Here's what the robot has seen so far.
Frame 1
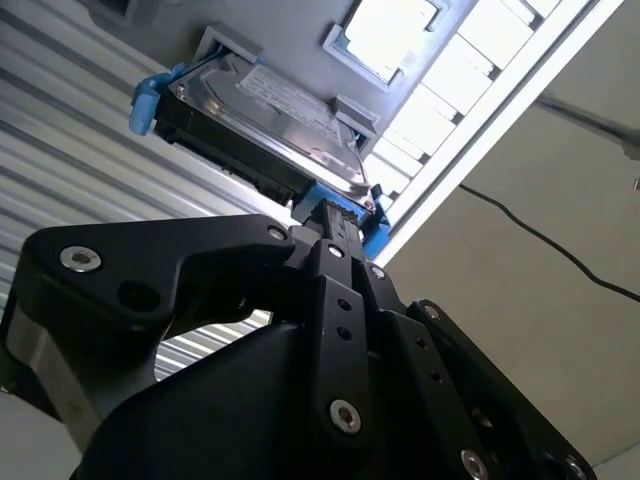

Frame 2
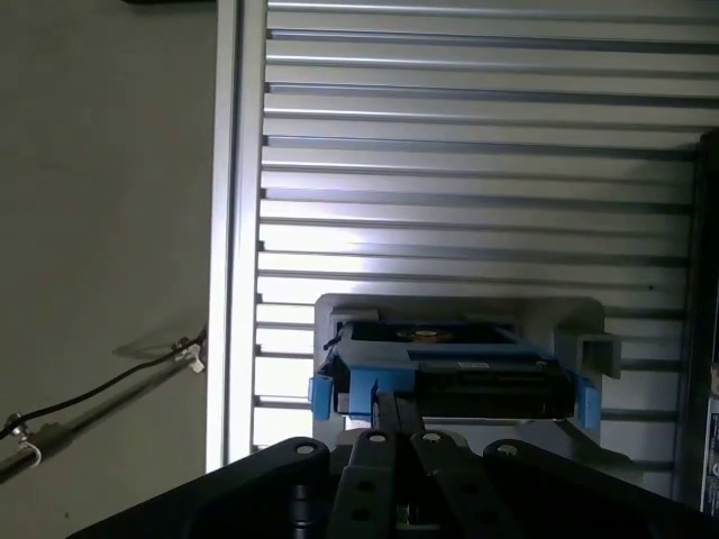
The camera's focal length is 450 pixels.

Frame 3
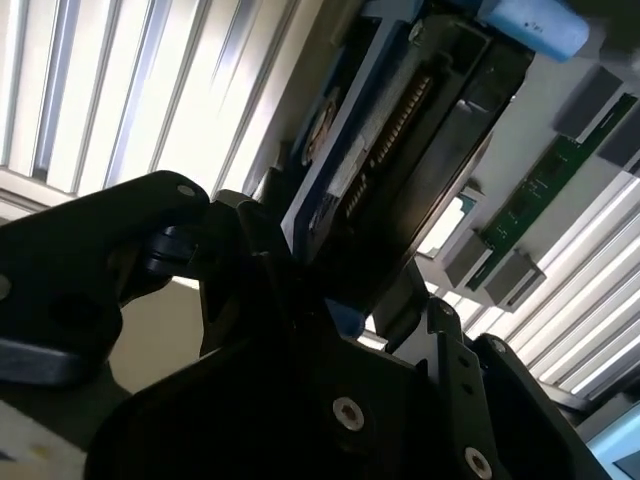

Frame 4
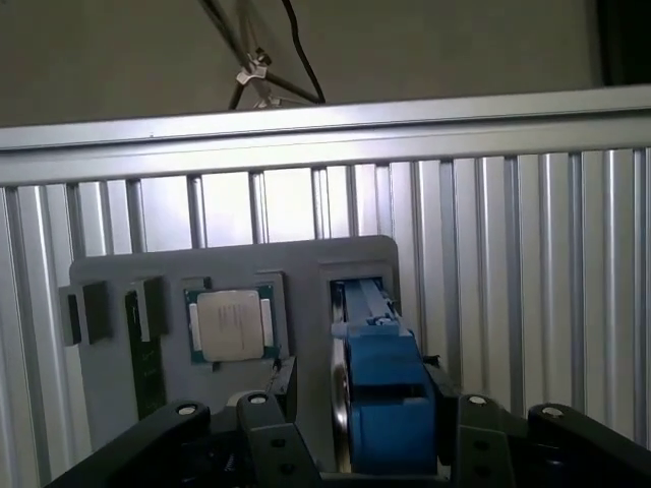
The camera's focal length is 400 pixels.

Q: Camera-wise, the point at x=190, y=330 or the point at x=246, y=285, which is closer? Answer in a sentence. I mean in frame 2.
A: The point at x=246, y=285 sits closer.
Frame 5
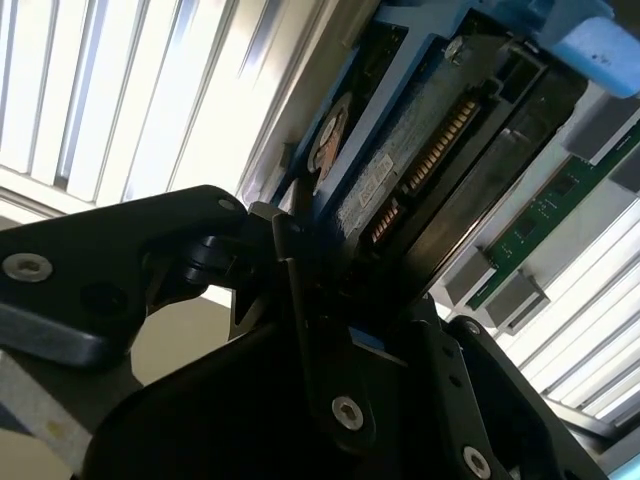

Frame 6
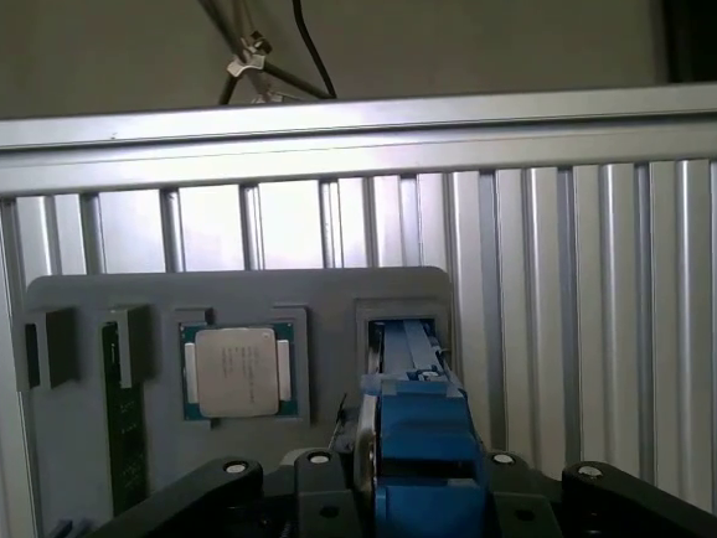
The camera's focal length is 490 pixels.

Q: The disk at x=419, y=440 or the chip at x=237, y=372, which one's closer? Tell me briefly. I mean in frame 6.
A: The disk, I think.
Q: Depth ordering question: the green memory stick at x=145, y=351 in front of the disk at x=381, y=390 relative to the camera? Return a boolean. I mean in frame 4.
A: false
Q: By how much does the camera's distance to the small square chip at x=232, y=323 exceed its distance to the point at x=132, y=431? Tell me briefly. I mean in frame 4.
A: 144 millimeters, approximately.
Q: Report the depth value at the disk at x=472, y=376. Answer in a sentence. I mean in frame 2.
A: It's 188 millimeters away.
